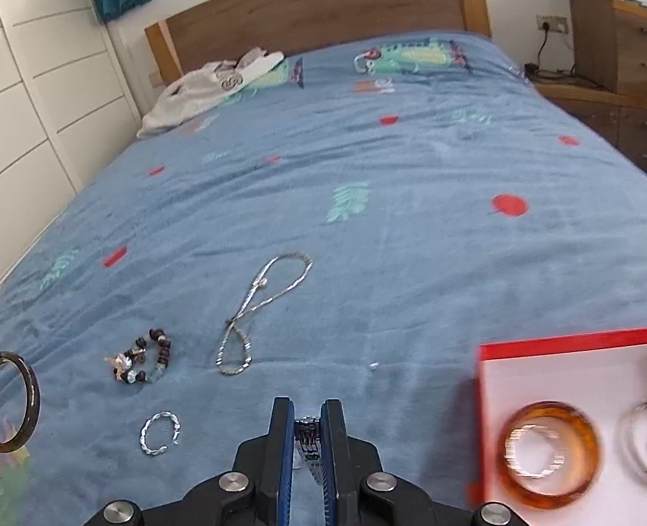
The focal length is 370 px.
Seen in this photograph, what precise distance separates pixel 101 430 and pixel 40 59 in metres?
1.688

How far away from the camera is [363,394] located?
0.814 feet

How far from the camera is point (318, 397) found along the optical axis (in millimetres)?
254

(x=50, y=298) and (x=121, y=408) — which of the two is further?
(x=50, y=298)

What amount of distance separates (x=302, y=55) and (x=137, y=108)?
1.091 meters

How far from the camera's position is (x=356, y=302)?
1.059 ft

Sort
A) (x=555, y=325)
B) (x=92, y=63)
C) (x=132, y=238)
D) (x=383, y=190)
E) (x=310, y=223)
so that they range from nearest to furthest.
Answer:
(x=555, y=325) < (x=310, y=223) < (x=383, y=190) < (x=132, y=238) < (x=92, y=63)

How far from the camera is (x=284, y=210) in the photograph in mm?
484

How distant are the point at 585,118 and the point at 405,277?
1.435 metres

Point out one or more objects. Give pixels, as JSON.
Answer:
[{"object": "silver metal-link watch", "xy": [309, 439]}]

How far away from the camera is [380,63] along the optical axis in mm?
1118

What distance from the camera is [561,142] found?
54.0cm

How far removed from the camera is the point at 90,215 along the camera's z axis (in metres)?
0.725

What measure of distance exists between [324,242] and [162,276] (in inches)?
7.89

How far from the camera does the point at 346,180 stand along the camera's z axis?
0.525 meters

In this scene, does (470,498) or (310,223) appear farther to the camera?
(310,223)

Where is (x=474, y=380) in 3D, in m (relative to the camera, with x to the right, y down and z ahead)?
(0.108, 0.079, 0.237)

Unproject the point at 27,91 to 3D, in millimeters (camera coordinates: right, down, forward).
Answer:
(-1177, -764, 1039)
